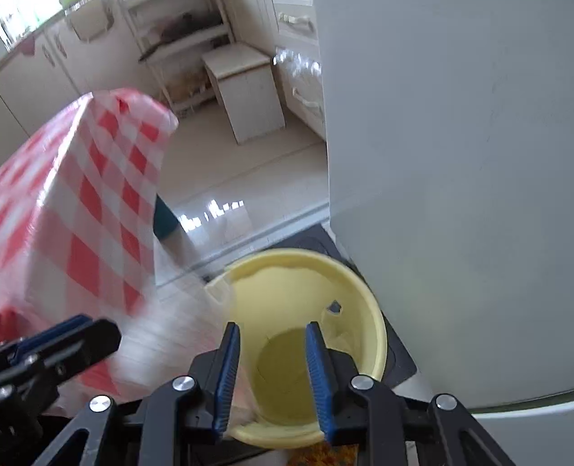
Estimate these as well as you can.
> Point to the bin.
(363, 286)
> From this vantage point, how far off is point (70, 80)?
87.3 cm
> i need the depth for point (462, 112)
14.7 cm
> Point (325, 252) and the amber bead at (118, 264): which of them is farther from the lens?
no amber bead visible
